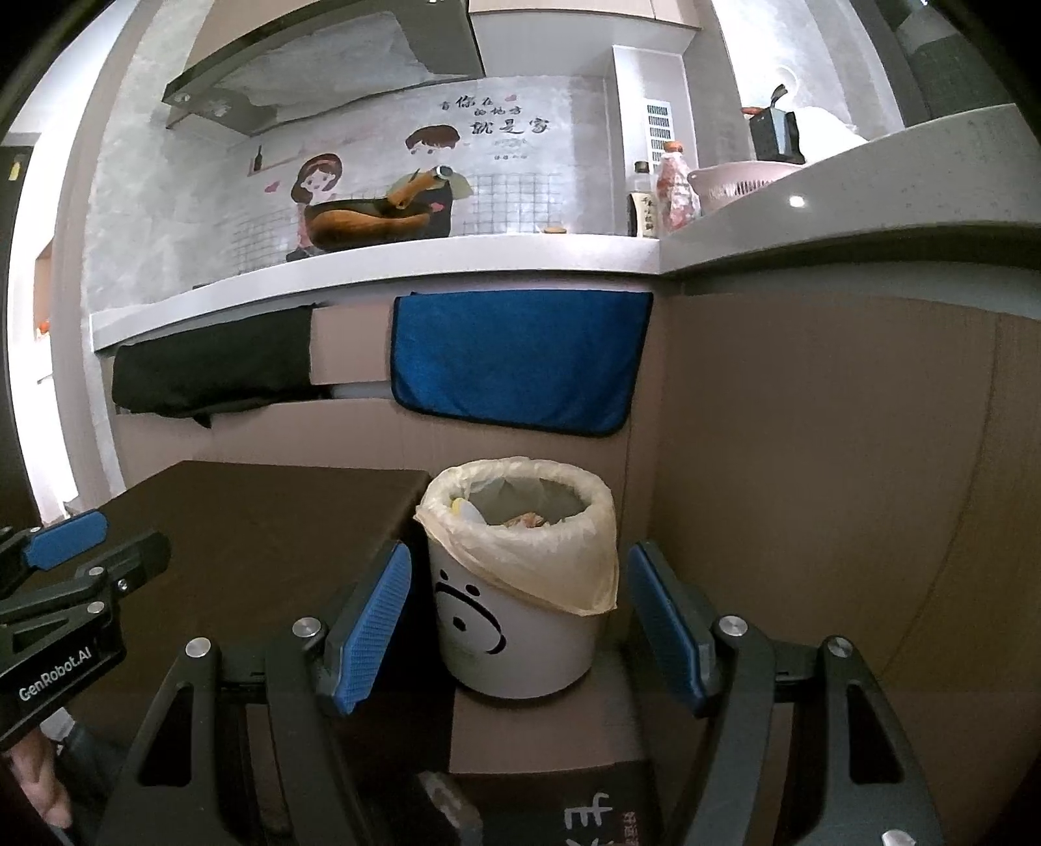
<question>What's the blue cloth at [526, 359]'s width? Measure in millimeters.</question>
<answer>About 200 mm, judging by the image.</answer>
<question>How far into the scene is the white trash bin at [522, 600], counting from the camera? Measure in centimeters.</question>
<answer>It's roughly 39.4 cm from the lens.</answer>
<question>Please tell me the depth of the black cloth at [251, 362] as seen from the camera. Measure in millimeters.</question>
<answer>Close to 568 mm.</answer>
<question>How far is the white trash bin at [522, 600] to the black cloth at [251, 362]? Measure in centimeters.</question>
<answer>57.8 cm or so.</answer>
